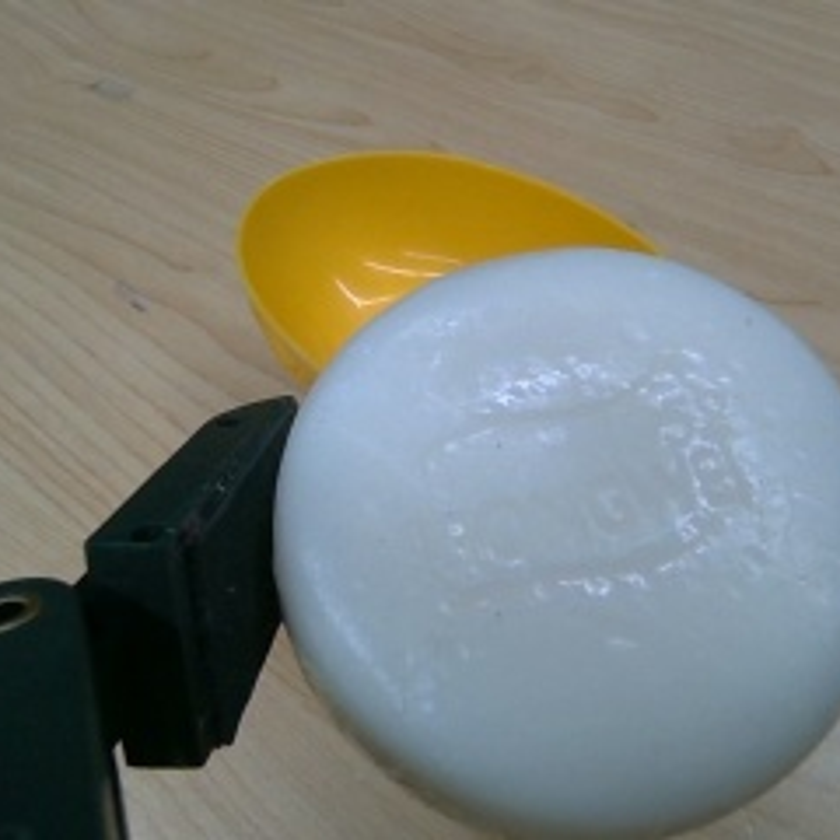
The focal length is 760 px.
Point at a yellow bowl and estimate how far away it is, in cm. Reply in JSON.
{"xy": [414, 239], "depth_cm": 20.8}
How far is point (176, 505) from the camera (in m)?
0.07
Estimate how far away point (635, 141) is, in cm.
28.4
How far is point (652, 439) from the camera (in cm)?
7.5
